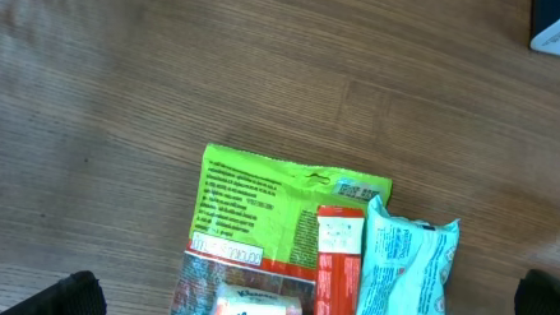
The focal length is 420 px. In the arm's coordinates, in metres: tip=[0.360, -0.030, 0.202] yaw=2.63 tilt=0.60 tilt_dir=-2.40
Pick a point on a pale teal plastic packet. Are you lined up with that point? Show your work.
Pale teal plastic packet: pixel (408, 250)
Spot straight below the gripper: (249, 227)
Error right in the image ≈ 0.110 m
Error up in the image ≈ -0.015 m
Image right, in the arm's axes = (cos(yaw), sin(yaw)) = (cos(2.63), sin(2.63)) = (-0.872, 0.490)
Image up, in the arm's axes = (-sin(yaw), cos(yaw)) = (-0.490, -0.872)
Move = error right · image right + error up · image up = 0.110 · (-0.872, 0.490) + (-0.015) · (-0.490, -0.872) = (-0.089, 0.067) m
Goal = tip + move = (0.360, -0.030) + (-0.089, 0.067) = (0.271, 0.037) m
Distance to move = √((-0.089)² + 0.067²) = 0.111 m
Lined up (within 0.02 m)? 0.111 ≥ 0.02, so no
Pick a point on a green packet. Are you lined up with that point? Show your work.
Green packet: pixel (262, 193)
Spot straight below the gripper: (249, 227)
Error right in the image ≈ 0.008 m
Error up in the image ≈ 0.023 m
Image right, in the arm's axes = (cos(yaw), sin(yaw)) = (cos(2.63), sin(2.63)) = (-0.872, 0.490)
Image up, in the arm's axes = (-sin(yaw), cos(yaw)) = (-0.490, -0.872)
Move = error right · image right + error up · image up = 0.008 · (-0.872, 0.490) + 0.023 · (-0.490, -0.872) = (-0.018, -0.016) m
Goal = tip + move = (0.360, -0.030) + (-0.018, -0.016) = (0.342, -0.046) m
Distance to move = √((-0.018)² + (-0.016)²) = 0.024 m
Lined up (within 0.02 m)? 0.024 ≥ 0.02, so no
